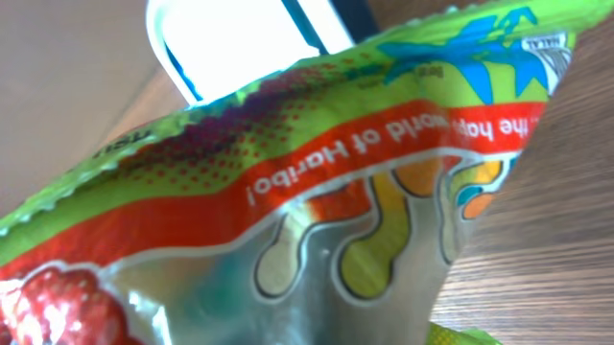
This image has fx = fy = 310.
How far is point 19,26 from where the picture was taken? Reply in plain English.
From the viewpoint of this photo, point 19,26 is 0.190 m away.

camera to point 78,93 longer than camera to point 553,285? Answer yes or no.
yes

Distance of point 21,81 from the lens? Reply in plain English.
Along the camera's viewing axis, point 21,81 is 0.237 m out.

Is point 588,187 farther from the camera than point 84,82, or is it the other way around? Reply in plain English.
Between point 588,187 and point 84,82, the object deeper in the scene is point 84,82.

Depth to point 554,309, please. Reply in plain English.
In camera coordinates, point 554,309 has a depth of 0.139 m.

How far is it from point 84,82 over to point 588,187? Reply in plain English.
Measured in 3D, the distance from point 84,82 to point 588,187 is 0.347 m.

